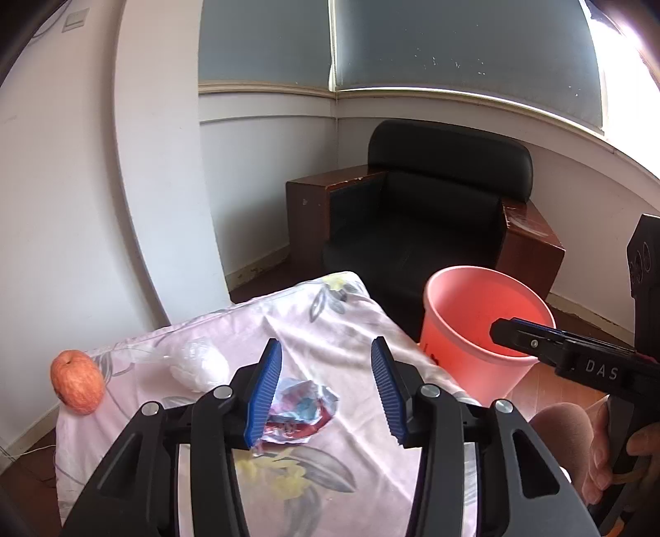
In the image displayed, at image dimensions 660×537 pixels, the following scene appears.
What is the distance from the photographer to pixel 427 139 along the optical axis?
3.211 feet

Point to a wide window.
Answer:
(453, 45)

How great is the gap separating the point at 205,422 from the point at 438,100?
4.650 ft

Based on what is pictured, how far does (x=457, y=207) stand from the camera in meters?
0.937

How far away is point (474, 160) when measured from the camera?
0.878 metres

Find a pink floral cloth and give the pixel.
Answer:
[313,330]

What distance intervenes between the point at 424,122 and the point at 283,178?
79.1 centimetres

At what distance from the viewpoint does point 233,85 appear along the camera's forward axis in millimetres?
766

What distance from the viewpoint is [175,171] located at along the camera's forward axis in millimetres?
618

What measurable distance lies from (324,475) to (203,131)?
1.125 metres

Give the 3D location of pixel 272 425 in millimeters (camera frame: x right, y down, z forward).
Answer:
(-52, 136, 208)

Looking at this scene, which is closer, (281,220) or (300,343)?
(300,343)

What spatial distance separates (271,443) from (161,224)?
2.355 feet

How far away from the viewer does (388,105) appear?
3.676ft

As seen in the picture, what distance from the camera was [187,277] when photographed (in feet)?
2.595

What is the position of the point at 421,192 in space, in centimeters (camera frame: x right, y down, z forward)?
(40.7, -38.3, 101.4)

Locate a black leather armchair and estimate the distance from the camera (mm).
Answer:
(429, 218), 1019 mm

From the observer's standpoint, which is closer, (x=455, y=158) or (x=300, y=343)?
(x=300, y=343)

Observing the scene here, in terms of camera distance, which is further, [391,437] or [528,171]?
[528,171]

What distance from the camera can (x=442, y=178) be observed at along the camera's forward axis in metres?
0.985
